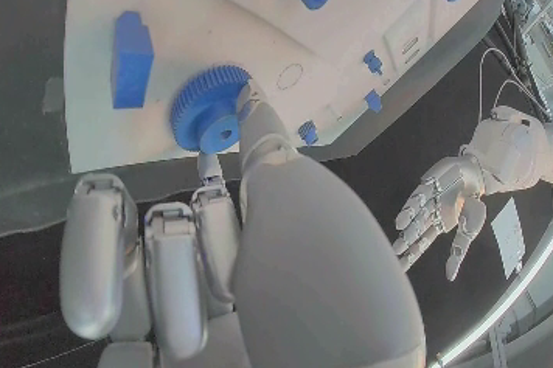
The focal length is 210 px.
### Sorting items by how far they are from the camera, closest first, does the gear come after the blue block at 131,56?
Yes

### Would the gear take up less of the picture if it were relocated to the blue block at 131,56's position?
No

